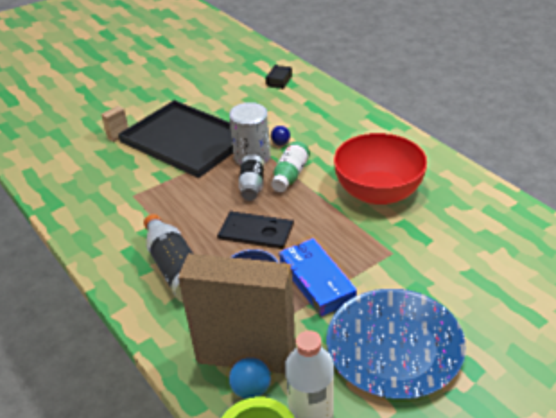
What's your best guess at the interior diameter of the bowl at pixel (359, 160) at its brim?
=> 0.169 metres.
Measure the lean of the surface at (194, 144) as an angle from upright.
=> 90°.
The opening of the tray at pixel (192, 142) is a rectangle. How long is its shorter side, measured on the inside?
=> 0.159 metres.
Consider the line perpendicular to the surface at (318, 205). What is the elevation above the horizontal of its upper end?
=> 90°.
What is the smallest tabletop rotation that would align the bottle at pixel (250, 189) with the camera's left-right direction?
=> 88°.
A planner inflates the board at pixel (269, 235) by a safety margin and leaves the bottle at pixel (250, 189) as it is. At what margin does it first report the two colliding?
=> 0.035 metres.
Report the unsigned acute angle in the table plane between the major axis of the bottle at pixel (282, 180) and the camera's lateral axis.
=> 70°.
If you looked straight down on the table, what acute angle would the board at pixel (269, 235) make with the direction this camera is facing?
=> 71°.
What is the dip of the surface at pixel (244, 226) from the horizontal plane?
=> 0°.
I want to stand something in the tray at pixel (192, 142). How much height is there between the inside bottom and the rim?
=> 0.017 metres.
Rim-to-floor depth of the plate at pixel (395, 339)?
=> 0.016 metres.
